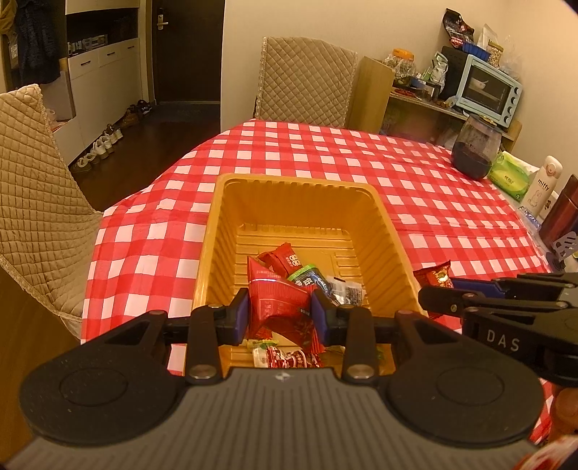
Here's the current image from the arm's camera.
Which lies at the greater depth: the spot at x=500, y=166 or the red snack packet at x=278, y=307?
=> the spot at x=500, y=166
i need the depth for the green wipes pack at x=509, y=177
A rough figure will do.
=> 566 mm
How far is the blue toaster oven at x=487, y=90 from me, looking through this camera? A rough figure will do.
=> 963 mm
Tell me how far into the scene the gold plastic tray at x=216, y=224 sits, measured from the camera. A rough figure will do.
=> 273 mm
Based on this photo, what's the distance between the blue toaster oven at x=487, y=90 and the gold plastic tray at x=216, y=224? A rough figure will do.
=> 1522 mm
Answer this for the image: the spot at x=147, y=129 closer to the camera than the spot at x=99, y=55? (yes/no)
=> no
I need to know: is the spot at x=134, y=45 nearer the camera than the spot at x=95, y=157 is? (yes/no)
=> no
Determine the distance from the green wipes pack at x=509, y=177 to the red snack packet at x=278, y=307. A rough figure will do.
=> 816 mm
